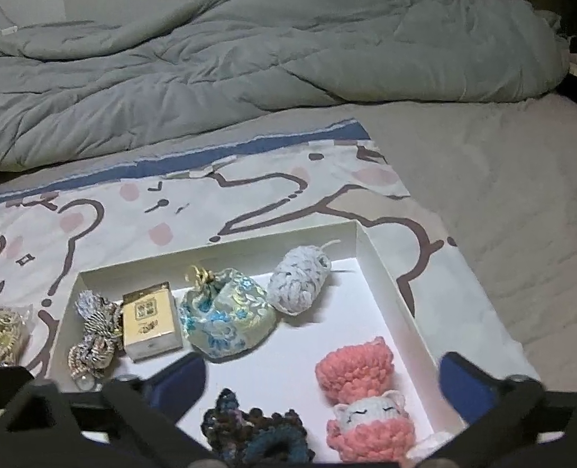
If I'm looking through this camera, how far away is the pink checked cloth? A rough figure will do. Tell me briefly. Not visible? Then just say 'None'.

None

What's the camera depth reading for the gold box? A rough figure will do. Tell me briefly. Not visible? Then just say 'None'.

About 353 mm from the camera.

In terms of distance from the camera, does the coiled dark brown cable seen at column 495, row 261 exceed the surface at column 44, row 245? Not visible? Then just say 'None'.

None

Point to the rumpled grey duvet, then give the depth in mm. Not visible? Then just say 'None'.

column 264, row 50, 788 mm

So which is further, the shallow white box seen at column 374, row 257 or the surface at column 324, row 394? Answer in a sentence. Not visible? Then just say 'None'.

The farther one is the shallow white box seen at column 374, row 257.

